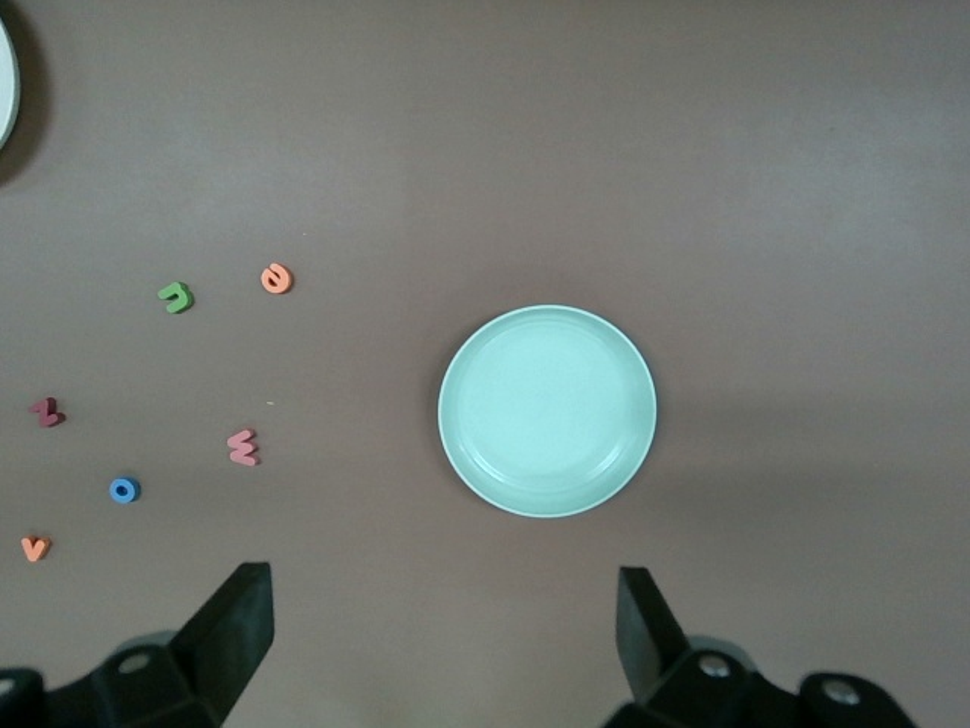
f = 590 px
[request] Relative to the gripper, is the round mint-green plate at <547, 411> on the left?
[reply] No.
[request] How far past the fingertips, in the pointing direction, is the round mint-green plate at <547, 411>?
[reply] About 38.8 cm, forward only.
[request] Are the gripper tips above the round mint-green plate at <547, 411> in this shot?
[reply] No.
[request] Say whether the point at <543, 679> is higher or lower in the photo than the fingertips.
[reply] The point at <543, 679> is lower in the photo.
